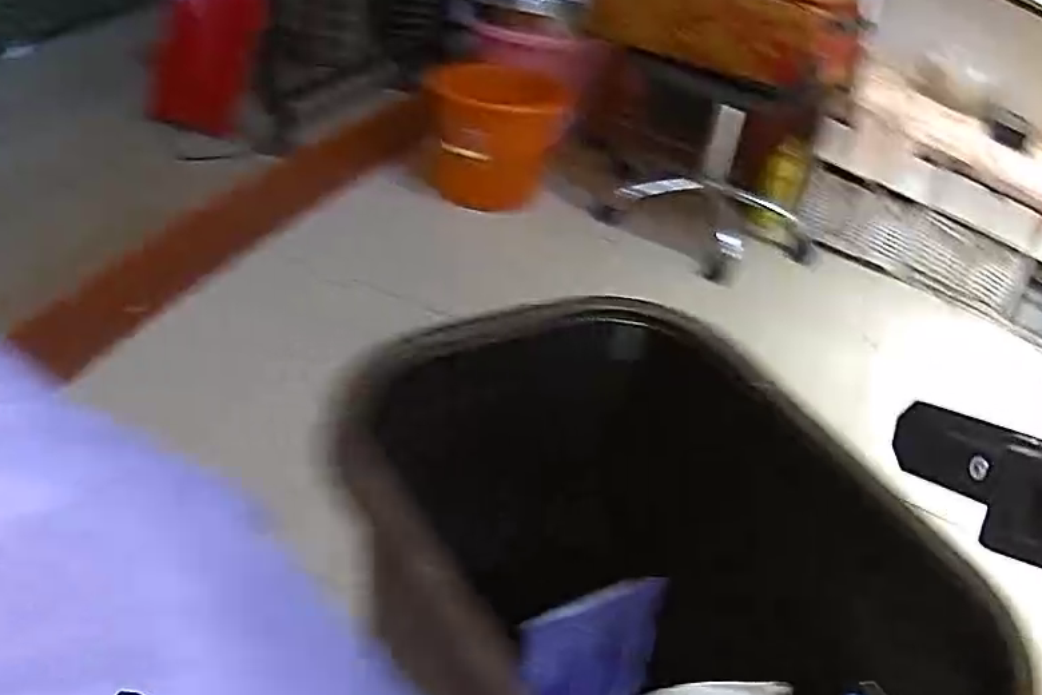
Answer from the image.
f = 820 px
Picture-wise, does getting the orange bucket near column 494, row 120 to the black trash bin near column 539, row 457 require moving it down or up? Down
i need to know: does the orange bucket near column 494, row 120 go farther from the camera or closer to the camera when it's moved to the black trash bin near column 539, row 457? Closer
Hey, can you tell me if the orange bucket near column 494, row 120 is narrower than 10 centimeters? No
